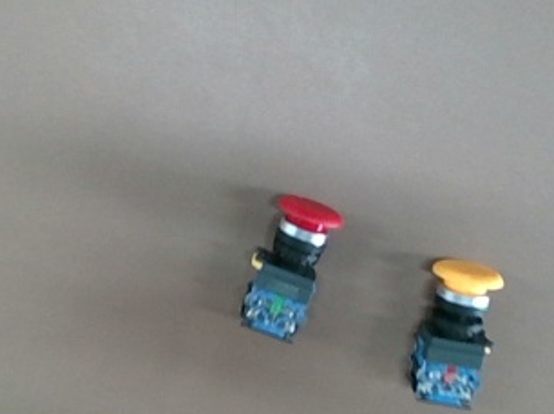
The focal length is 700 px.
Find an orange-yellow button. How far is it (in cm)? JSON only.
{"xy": [462, 275], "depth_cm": 38.7}
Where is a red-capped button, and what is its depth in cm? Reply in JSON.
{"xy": [306, 212], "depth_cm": 39.0}
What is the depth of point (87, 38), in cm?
40.6
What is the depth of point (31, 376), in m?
0.443
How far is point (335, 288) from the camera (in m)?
0.421
